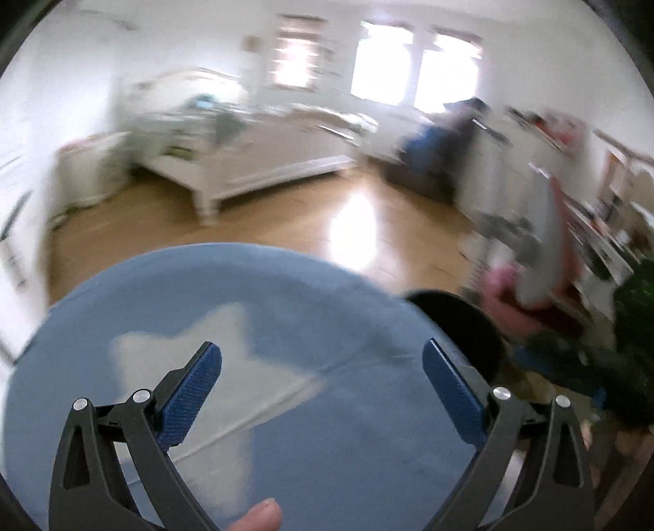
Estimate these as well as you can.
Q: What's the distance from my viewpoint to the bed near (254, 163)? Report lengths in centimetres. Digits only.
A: 152.6
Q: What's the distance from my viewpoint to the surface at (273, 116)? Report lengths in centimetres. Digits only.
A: 139.5
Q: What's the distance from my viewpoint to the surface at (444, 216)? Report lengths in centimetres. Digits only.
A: 211.5
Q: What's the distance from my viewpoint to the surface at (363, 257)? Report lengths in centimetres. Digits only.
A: 142.3
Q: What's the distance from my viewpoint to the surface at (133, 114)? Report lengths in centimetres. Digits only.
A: 188.6
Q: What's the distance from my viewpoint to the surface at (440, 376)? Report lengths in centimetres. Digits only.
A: 8.7
